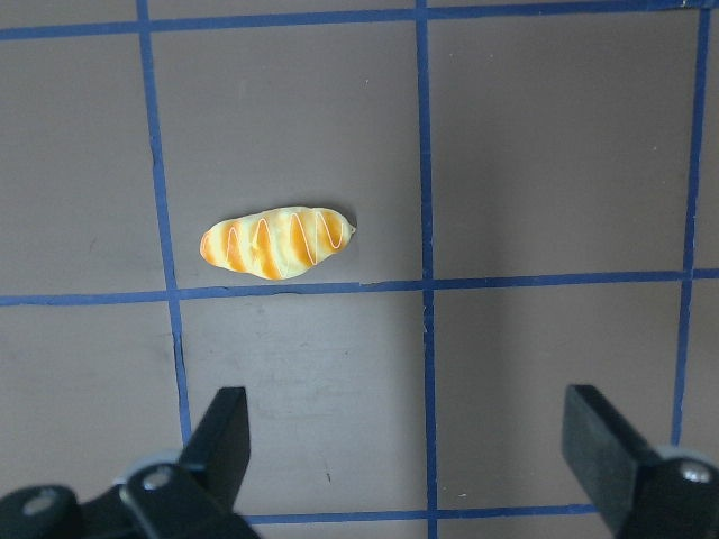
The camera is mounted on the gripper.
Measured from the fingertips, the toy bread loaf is 31cm away.
